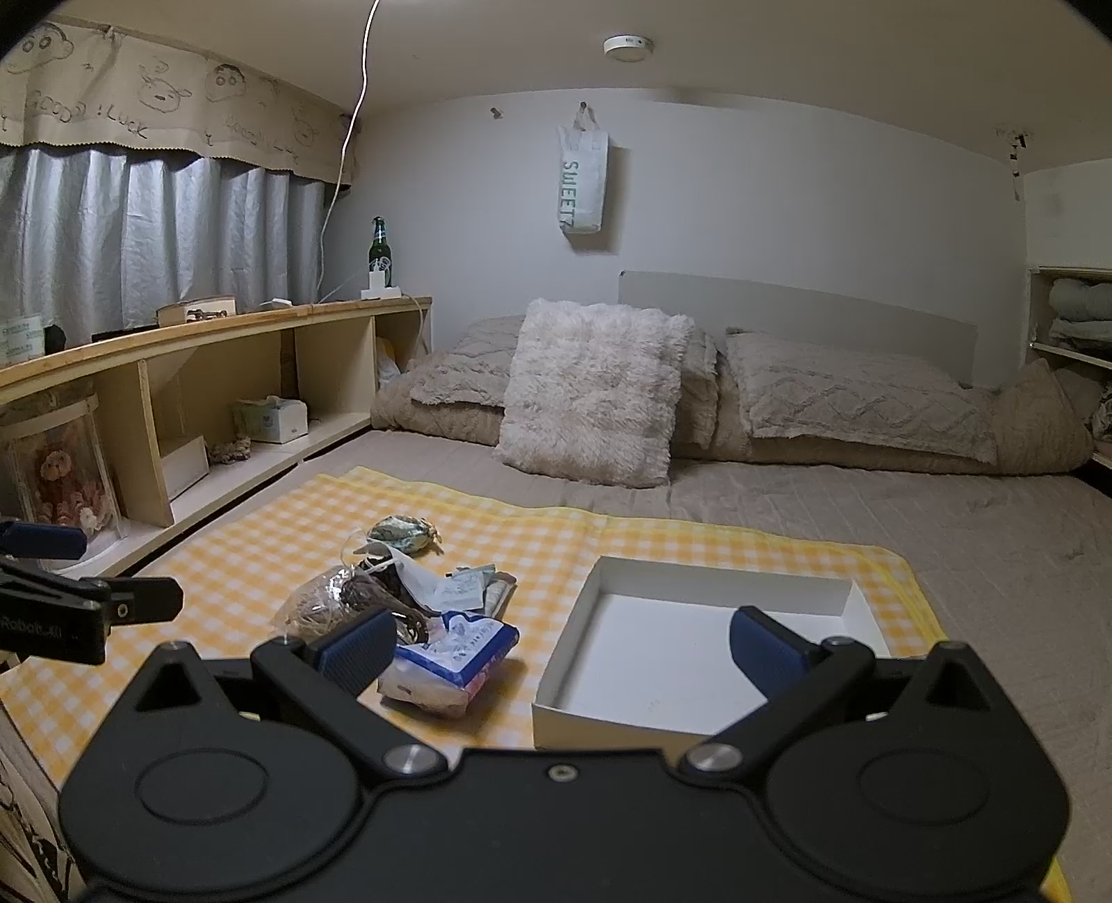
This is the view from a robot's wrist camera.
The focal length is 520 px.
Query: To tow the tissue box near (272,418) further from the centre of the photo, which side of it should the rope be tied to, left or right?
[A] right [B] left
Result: B
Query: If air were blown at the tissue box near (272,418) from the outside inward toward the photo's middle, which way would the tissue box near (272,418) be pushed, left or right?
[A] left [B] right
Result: B
